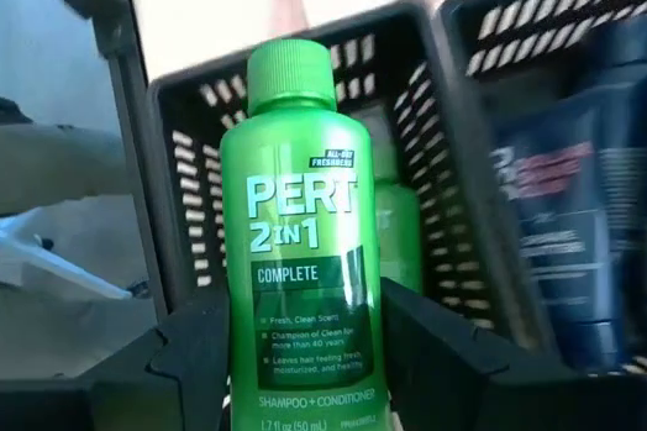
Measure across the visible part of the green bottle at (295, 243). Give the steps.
Physical size ≈ 3.4 cm
Edges: (226, 246), (376, 240)
Apparent size = √((376 − 226)² + (246 − 240)²) = 150 px
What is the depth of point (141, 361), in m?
0.06
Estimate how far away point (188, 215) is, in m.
0.17
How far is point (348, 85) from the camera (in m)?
0.18
